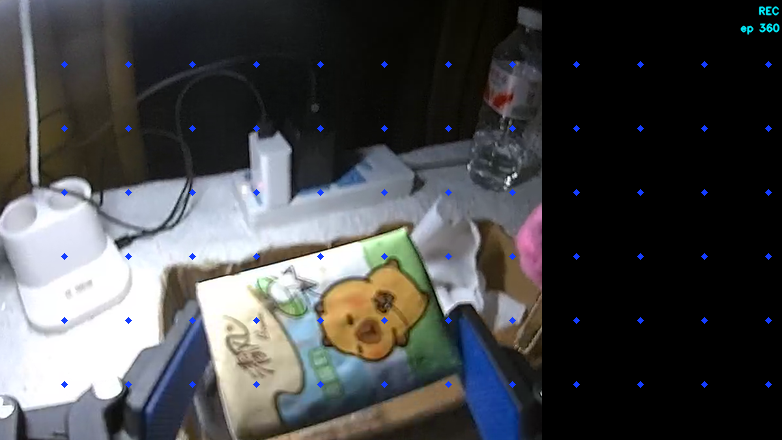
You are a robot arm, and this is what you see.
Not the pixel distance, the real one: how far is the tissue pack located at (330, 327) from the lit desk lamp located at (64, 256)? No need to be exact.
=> 0.28m
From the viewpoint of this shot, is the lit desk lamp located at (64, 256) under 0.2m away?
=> No
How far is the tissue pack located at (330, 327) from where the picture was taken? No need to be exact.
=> 0.10m
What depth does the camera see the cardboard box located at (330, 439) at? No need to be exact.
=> 0.17m
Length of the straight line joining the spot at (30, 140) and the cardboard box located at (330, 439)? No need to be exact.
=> 0.29m
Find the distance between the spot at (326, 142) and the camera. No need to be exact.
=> 0.37m
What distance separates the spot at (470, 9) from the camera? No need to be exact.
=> 0.79m
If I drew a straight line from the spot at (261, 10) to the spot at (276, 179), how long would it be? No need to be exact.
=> 0.30m
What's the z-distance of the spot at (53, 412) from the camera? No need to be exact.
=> 0.07m
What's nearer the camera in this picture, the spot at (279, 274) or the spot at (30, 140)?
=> The spot at (279, 274)
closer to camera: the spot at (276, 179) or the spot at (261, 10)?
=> The spot at (276, 179)
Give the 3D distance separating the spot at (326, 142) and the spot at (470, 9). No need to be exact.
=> 0.75m
